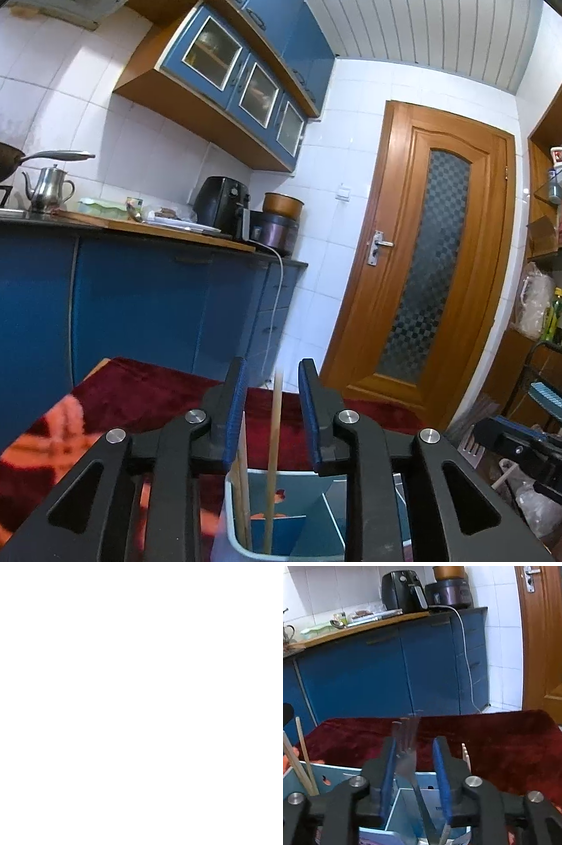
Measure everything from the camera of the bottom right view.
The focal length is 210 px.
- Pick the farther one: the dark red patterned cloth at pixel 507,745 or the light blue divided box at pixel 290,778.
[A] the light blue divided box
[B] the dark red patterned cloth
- [B]
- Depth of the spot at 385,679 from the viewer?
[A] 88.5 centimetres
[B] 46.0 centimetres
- [A]
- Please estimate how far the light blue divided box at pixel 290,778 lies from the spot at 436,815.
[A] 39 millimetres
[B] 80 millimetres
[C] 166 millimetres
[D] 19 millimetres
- [C]
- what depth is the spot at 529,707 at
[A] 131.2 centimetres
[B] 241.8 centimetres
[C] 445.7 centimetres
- [A]
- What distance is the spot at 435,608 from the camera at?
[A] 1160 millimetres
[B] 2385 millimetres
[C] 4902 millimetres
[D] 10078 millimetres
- [A]
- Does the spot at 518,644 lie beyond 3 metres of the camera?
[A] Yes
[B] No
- [B]
